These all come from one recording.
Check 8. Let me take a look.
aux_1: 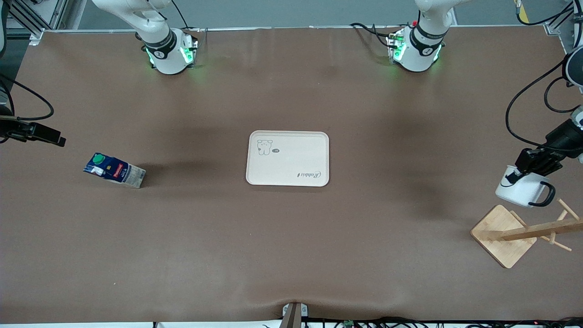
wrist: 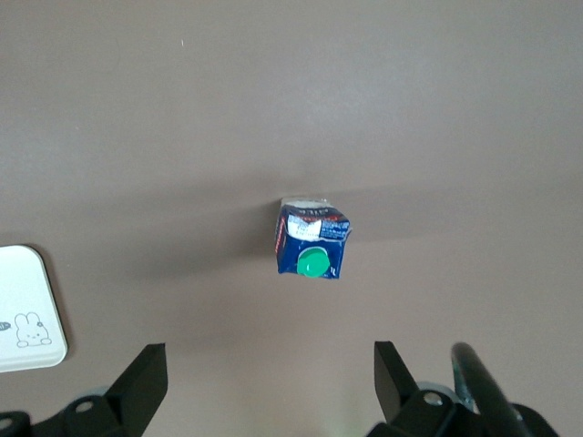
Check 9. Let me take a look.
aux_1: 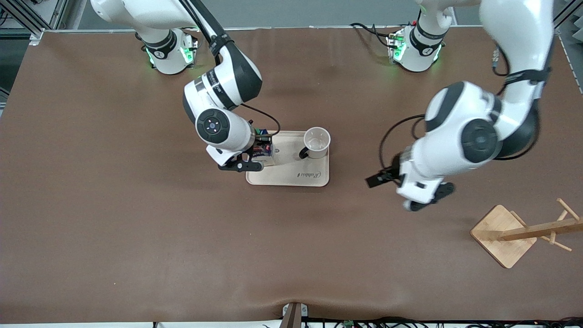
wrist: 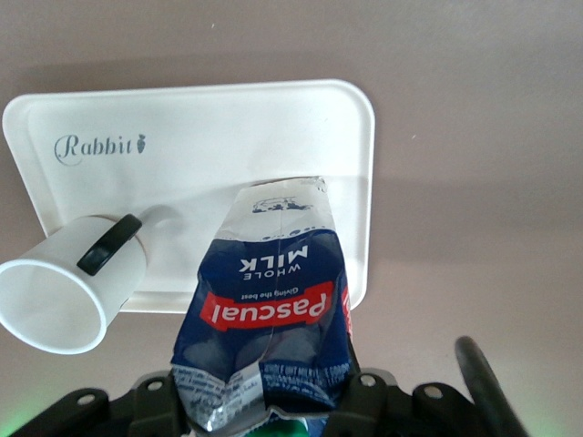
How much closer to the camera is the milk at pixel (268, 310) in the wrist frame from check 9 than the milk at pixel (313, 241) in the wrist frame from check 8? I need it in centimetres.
22.8

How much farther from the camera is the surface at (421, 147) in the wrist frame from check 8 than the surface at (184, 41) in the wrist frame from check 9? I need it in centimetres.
27.5

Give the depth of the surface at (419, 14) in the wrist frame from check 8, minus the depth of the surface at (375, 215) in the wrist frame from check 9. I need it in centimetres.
18.1

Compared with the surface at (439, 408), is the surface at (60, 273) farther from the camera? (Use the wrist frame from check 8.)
Yes

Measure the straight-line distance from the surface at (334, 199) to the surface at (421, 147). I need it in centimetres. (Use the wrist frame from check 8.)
15.4

